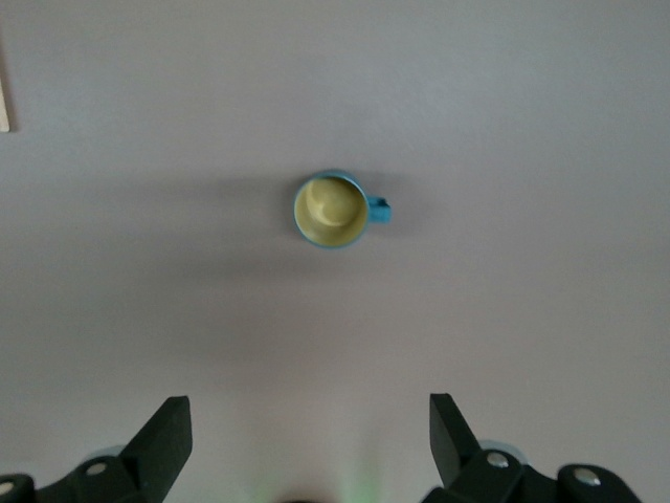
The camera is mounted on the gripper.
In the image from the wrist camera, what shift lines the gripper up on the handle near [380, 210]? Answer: right 6.1 centimeters; up 7.4 centimeters
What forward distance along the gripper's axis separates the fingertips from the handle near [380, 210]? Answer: about 29.5 centimeters
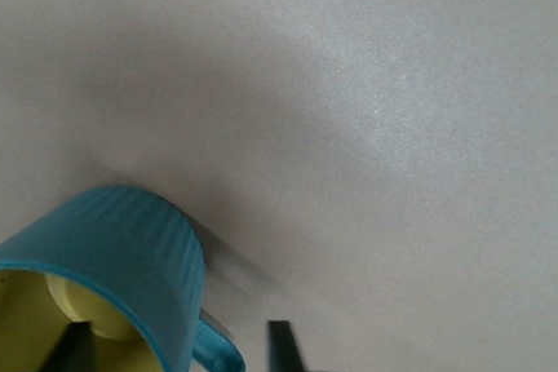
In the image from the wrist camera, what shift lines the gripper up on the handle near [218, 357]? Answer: right 1.4 centimeters; down 3.1 centimeters
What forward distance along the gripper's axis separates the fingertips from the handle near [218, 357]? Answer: about 5.0 centimeters
